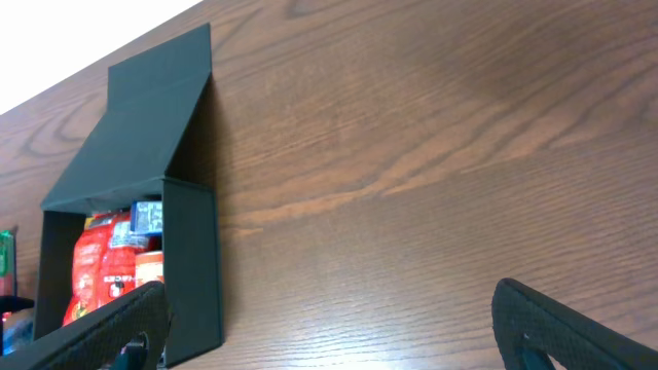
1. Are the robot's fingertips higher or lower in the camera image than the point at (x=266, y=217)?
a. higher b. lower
b.
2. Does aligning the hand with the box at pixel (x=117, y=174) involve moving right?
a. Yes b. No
b.
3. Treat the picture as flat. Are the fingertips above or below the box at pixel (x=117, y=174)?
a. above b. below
b.
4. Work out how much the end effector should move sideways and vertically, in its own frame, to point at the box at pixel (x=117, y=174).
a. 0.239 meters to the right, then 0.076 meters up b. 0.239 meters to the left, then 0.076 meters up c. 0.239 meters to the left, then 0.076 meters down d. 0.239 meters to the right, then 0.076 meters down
c.
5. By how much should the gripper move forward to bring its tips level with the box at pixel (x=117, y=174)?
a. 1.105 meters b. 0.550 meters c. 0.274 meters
c.
